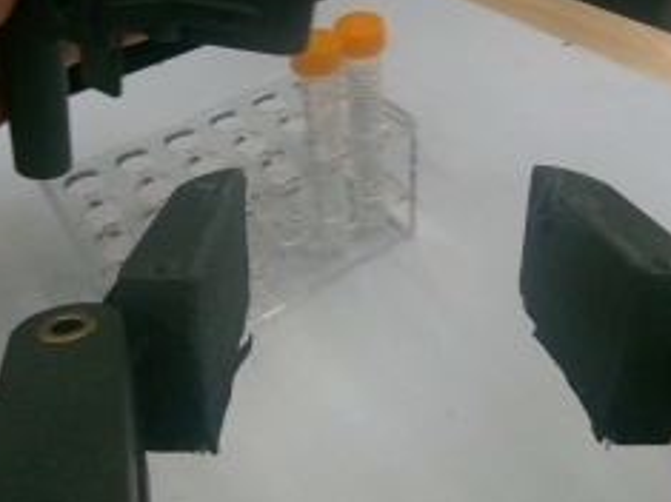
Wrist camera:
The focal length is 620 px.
### Please tell me the depth of the spot at pixel (515, 232) as seen from the camera.
a) 7 inches b) 13 inches c) 23 inches
b) 13 inches

### In three-dimensional space, how far apart are the spot at pixel (341, 429) and the spot at pixel (623, 372)?
a) 7 inches b) 14 inches
a) 7 inches

### Judging from the image, how far is the spot at pixel (346, 101) from the spot at pixel (515, 232)?
a) 2 inches b) 7 inches c) 3 inches d) 5 inches
d) 5 inches

### What's the as-the-crow-flies distance from the spot at pixel (195, 135) to the spot at pixel (35, 221)?
a) 21 inches b) 11 inches c) 5 inches d) 43 inches
c) 5 inches

### between the spot at pixel (195, 135) and the spot at pixel (623, 372) which is further from camera
a) the spot at pixel (623, 372) b) the spot at pixel (195, 135)
b) the spot at pixel (195, 135)

